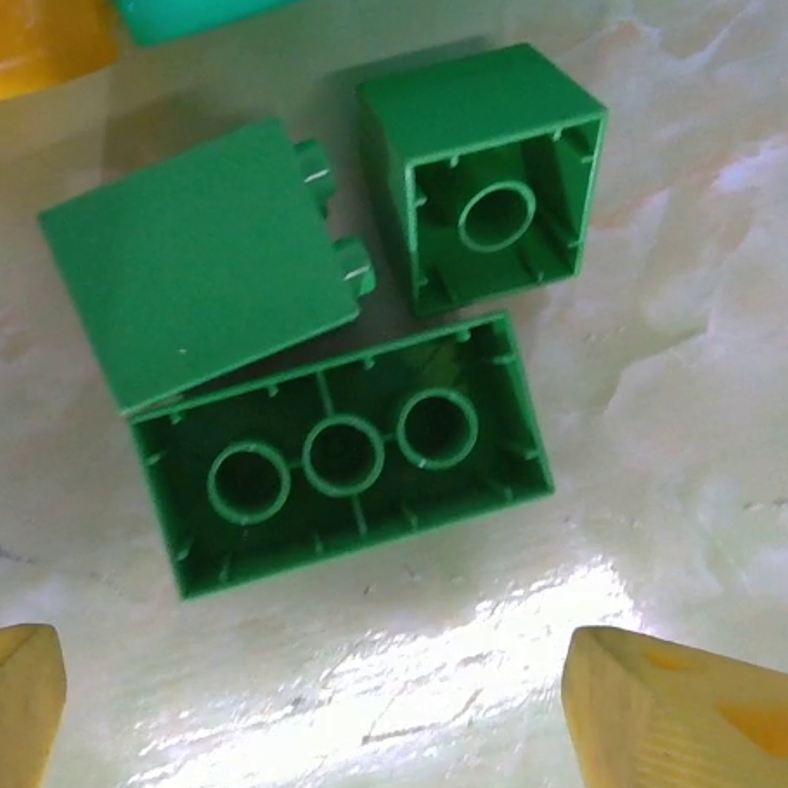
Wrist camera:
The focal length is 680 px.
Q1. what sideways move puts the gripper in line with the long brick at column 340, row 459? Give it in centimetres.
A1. right 0.4

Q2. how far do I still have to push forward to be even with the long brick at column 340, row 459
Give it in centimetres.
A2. 2.9

